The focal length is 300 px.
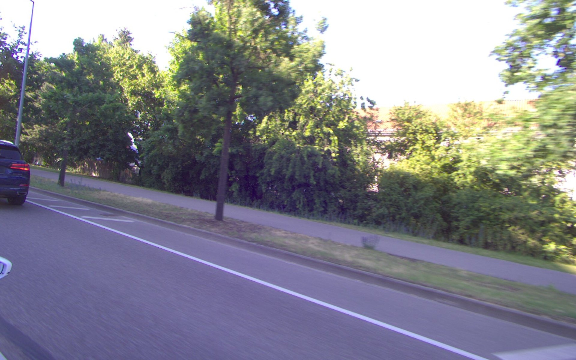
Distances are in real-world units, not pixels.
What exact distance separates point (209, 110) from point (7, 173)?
511 centimetres

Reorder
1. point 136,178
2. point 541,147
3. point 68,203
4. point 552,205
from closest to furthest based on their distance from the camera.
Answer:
point 541,147
point 68,203
point 552,205
point 136,178

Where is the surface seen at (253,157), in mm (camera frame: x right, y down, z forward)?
(-2068, -1738, 17201)

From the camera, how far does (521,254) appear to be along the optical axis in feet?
36.4

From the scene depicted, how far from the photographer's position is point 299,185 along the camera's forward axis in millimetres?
16919

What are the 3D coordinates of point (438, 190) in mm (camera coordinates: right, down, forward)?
(7476, 92, 14817)

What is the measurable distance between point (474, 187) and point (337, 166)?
7079 mm

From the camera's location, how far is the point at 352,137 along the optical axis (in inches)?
704

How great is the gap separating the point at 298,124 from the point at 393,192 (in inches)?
246

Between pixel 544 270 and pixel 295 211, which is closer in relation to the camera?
pixel 544 270

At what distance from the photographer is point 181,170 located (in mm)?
21812

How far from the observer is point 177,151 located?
18231mm

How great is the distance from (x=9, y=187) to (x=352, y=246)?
359 inches

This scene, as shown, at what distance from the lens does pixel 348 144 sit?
17.4 metres

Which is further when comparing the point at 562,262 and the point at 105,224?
the point at 562,262

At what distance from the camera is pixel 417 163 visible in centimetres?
1527

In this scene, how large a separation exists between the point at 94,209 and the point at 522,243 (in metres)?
15.5

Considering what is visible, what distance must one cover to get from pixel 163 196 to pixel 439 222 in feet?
44.4

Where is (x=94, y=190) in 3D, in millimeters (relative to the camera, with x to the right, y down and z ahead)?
(-9468, 120, 14422)

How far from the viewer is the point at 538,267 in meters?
9.00

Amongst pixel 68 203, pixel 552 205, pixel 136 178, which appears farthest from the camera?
pixel 136 178

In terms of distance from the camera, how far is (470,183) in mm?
14533
